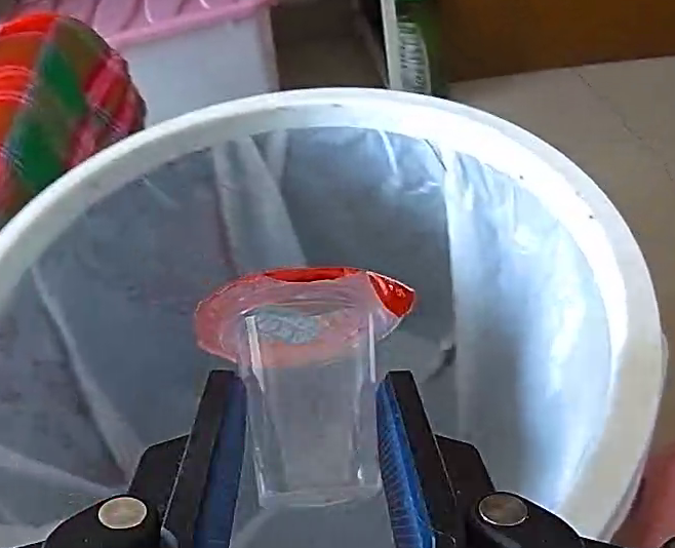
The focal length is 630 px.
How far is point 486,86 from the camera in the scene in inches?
47.16

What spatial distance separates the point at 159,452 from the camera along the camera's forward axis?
98 mm

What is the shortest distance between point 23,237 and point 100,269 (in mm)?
42

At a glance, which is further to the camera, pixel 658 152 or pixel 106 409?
pixel 658 152

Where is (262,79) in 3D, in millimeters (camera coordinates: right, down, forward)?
(-117, -304, 952)

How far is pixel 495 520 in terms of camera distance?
0.080 metres

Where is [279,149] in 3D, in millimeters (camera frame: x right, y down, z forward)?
(-26, -57, 283)

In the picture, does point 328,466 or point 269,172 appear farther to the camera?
point 269,172

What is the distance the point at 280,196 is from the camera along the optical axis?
296 millimetres

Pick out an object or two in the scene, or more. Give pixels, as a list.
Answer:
- red peeled lid (227,317)

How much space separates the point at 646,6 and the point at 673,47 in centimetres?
13.5

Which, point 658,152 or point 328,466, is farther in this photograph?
point 658,152

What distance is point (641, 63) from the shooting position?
121.1 cm

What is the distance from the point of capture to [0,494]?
0.172 m

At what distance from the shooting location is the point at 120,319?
278mm

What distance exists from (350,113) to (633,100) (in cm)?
107.2

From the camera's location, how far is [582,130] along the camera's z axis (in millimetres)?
1074

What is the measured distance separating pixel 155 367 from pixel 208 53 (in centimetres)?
72.1
